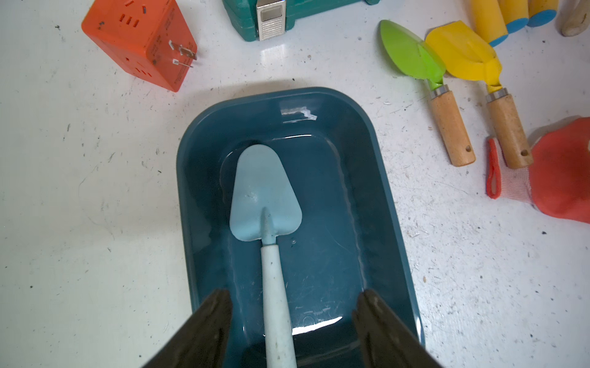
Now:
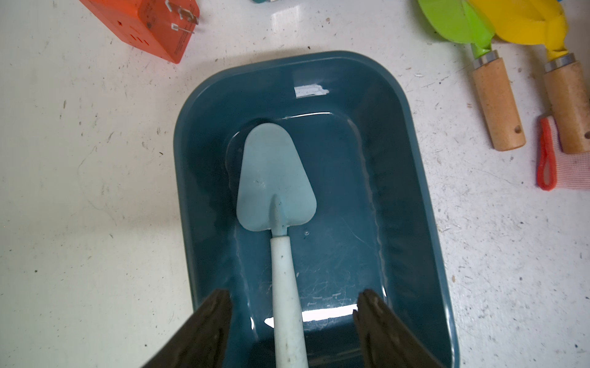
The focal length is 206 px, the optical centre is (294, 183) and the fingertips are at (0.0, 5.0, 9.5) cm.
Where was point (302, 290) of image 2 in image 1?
[290, 295]
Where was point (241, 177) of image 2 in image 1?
[234, 192]
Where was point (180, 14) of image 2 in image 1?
[181, 52]
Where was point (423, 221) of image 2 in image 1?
[391, 227]
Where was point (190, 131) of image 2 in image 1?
[191, 152]
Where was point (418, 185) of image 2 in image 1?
[385, 197]
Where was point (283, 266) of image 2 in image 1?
[273, 272]
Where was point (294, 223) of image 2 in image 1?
[282, 233]
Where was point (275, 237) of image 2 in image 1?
[265, 245]
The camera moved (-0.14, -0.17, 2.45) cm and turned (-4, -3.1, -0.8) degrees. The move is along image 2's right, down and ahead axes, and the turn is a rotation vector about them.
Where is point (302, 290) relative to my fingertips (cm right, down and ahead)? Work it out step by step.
Same point in image 1: (290, 295)
Lens distortion: small
With the camera's turn undone = (290, 295) rotated by (4, 3.1, 0.8) degrees = (300, 277)
Shift in y = 277 - 290 = -13 px
Pixels from centre = 277 - 183 = 94 px
Depth = (focal length × move down - pixels from centre × move ahead) / shift = (206 × (-0.17) - 94 × 2.45) / (-13) = (-35.02 - 230.3) / (-13) = -265.32 / (-13) = 20.4 cm
Right of the camera ≈ 0.8 cm
Down from the camera ≈ 10.0 cm
From the fingertips = (right, down, depth) - fingertips = (0.8, 10.0, 20.4) - (0.0, 5.0, 9.5) = (0.8, 5.0, 10.9) cm
Between the fingers? no
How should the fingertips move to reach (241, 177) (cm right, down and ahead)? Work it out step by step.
Same point in image 1: (234, 192)
Lens distortion: small
With the camera's turn undone = (234, 192) rotated by (4, 3.1, 0.8) degrees = (246, 177)
Shift in x = 246 - 241 = 5 px, too small to triangulate
Depth ≈ 19.1 cm
Right of the camera = (x - centre x) × depth / focal length = (241 - 294) × 19.1 / 206 = -4.9 cm
Down from the camera = (y - centre y) × depth / focal length = (177 - 183) × 19.1 / 206 = -0.6 cm
From the fingertips = (right, down, depth) - fingertips = (-4.9, -0.6, 19.1) - (0.0, 5.0, 9.5) = (-4.9, -5.6, 9.6) cm
Between the fingers? no
